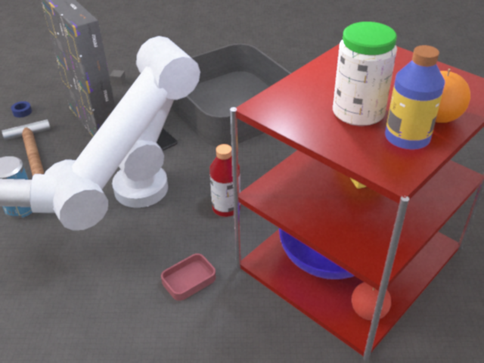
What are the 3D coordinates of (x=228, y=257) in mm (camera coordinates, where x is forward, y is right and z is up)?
(1099, -26, -148)

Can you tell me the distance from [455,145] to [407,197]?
0.134 metres

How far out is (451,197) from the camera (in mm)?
944

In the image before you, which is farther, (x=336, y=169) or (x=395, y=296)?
(x=395, y=296)

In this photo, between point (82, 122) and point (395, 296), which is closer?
point (395, 296)

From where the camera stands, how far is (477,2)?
1.938 m

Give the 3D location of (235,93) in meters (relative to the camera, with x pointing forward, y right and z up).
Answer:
(1.530, -0.017, 0.239)

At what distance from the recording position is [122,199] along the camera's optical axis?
1.199 meters

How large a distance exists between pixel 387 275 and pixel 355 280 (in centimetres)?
26.1

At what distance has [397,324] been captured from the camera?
3.211ft

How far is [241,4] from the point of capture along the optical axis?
6.428 ft

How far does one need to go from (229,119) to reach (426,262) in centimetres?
53.9

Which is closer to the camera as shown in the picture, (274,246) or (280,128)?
(280,128)

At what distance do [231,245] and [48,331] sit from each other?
14.67 inches

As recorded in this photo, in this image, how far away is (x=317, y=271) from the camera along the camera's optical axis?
3.219 feet

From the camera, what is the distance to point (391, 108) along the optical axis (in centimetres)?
75.1

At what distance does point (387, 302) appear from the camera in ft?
3.088
